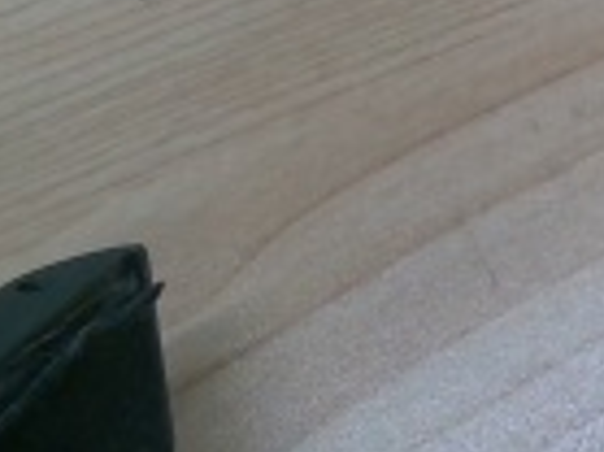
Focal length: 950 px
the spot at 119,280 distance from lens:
85 millimeters
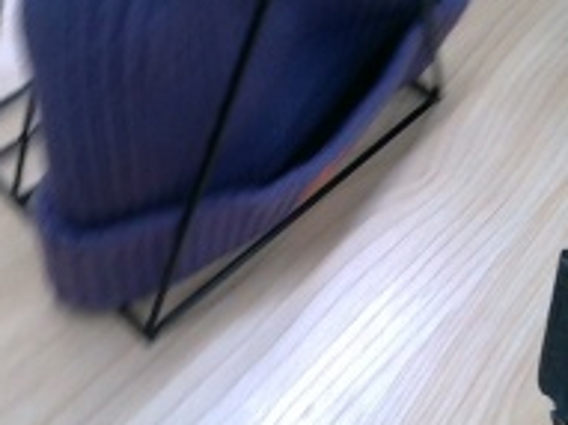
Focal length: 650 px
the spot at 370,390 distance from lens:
244 millimeters
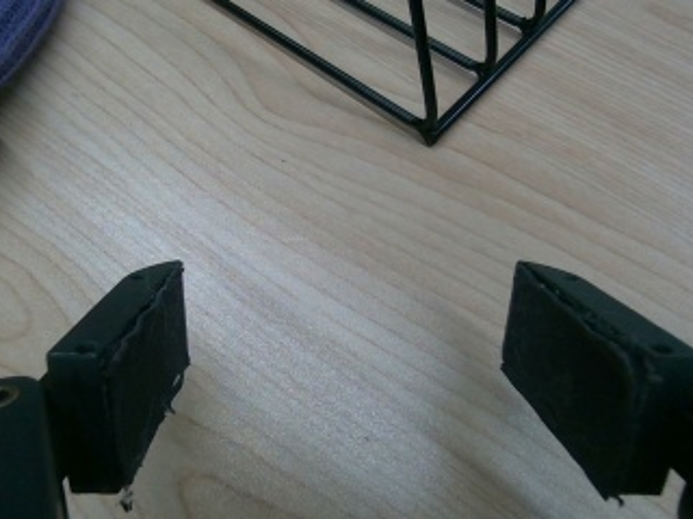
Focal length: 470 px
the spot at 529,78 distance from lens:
163 millimeters
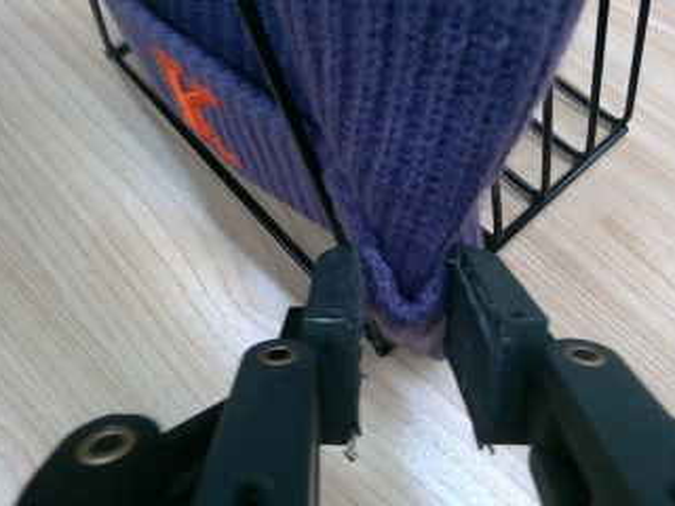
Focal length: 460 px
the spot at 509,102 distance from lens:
65 millimeters
